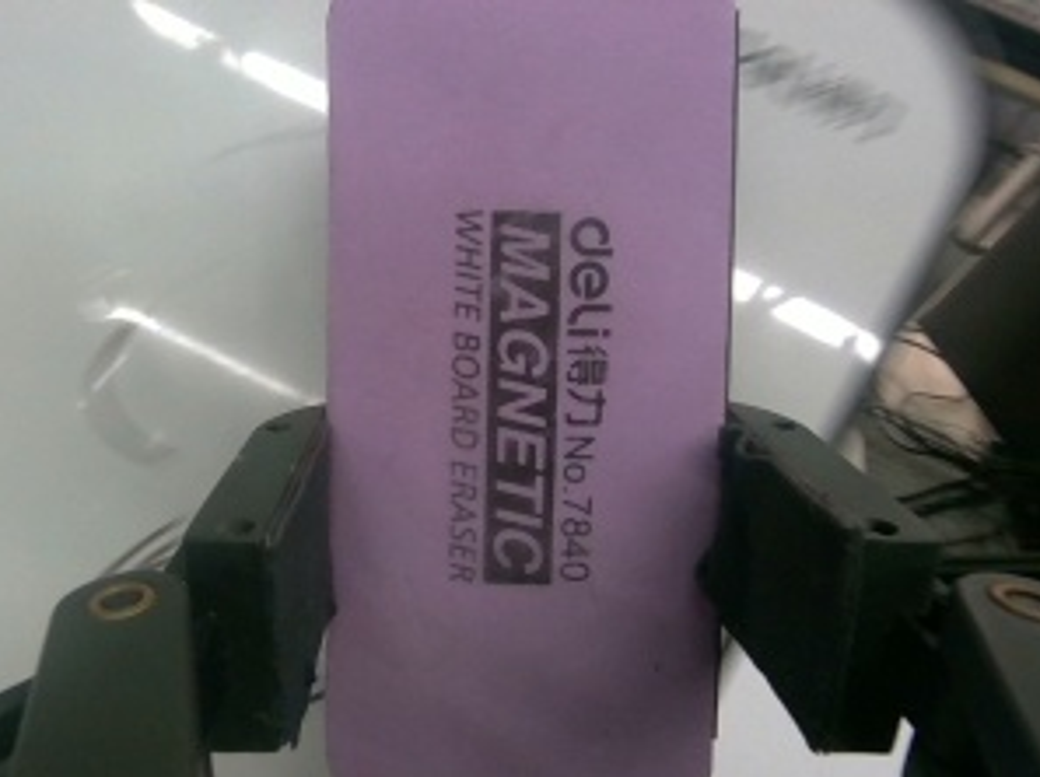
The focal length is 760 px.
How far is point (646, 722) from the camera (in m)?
0.099
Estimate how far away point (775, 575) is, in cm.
8.1
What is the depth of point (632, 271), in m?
0.092
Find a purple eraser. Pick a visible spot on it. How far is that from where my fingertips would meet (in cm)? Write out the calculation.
Where the fingertips would meet: pixel (514, 463), depth ≈ 11.2 cm
Purple eraser: pixel (534, 113), depth ≈ 9.0 cm
Ahead = object depth - fingertip depth = 9.0 - 11.2 = -2.2 cm
Right of the fingertips ≈ 0.1 cm
Down from the fingertips ≈ -4.3 cm
Distance = √(ahead² + right² + down²) = √((-2.2)² + 0.1² + (-4.3)²) = 4.8 cm
